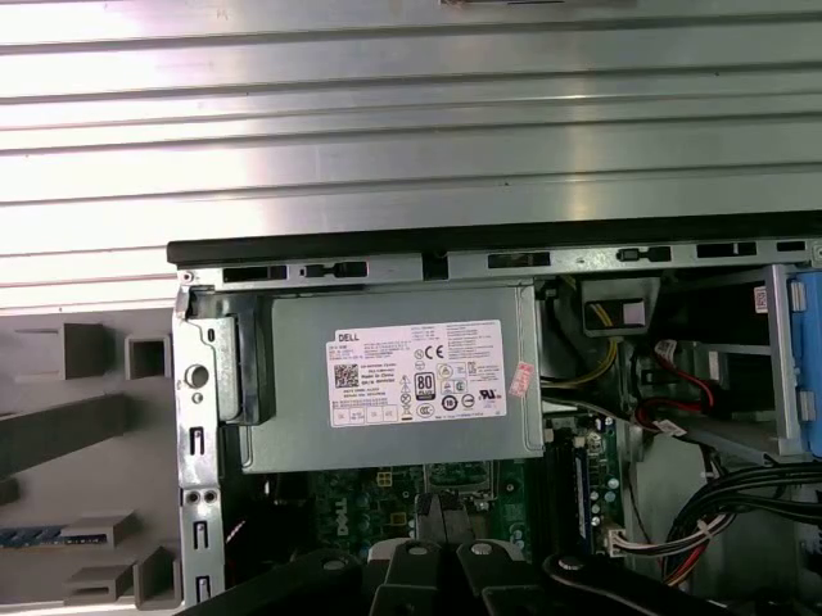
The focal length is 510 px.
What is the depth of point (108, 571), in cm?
35.4
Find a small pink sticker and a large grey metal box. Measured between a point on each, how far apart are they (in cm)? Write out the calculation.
Small pink sticker: pixel (523, 372), depth ≈ 22.4 cm
Large grey metal box: pixel (298, 439), depth ≈ 22.1 cm
Gap in the image plane ≈ 10.2 cm
Depth gap = 22.4 - 22.1 = 0.3 cm
Distance = √(gap in the image plane² + depth gap²) = √(10.2² + 0.3²) = 10.2 cm
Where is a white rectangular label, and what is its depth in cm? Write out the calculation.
Location: (441, 371)
Edges: (327, 380), (504, 367)
Size in pixels = √((504 - 327)² + (380 - 367)²) = 177 px
Real size ≈ 7.8 cm
Depth = focal length × real size / size in pixels = 510 × 7.8 / 177 = 22.5 cm
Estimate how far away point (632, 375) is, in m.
0.370
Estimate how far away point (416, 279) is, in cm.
21.4
